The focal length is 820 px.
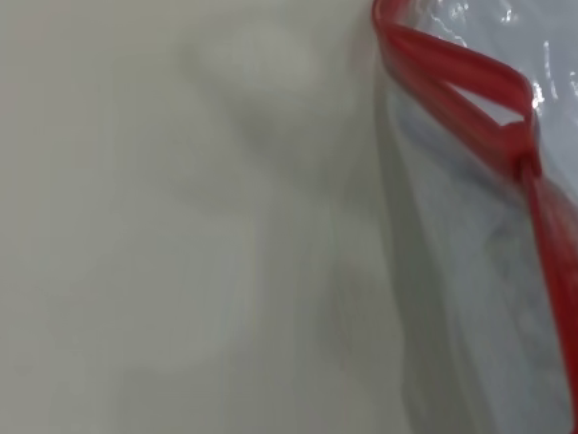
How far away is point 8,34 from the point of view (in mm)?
310

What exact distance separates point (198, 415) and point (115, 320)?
4.0cm

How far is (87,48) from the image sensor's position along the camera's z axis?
30.3 cm

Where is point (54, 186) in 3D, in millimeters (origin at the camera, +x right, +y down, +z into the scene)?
(-77, -10, 275)

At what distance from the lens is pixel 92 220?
0.268m

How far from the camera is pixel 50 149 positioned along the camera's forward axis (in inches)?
11.14

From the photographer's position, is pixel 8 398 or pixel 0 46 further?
pixel 0 46

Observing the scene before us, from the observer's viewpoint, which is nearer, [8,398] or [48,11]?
[8,398]

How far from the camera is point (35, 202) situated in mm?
273

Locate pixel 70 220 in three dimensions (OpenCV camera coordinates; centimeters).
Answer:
(-7.0, 0.1, 26.9)

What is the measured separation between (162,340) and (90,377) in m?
0.023

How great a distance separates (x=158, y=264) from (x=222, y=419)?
0.054 metres

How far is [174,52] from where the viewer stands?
0.992ft

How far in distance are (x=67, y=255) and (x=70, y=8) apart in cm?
10.3

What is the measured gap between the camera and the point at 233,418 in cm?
23.5

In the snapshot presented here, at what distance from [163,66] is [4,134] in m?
0.059

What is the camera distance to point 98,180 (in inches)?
10.83

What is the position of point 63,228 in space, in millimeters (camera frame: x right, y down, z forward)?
(-72, 4, 268)

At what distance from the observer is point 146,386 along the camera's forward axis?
0.793 ft
